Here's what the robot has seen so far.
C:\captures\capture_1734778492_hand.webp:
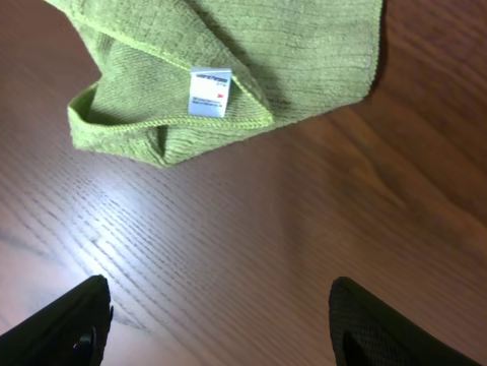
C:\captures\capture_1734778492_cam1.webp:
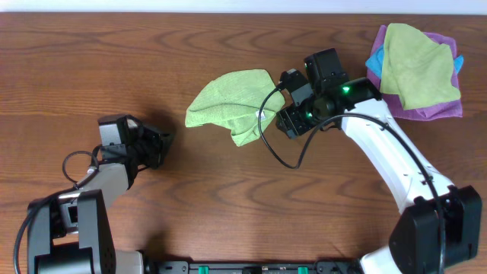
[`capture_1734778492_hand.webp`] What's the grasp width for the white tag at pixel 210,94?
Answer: 2.3 centimetres
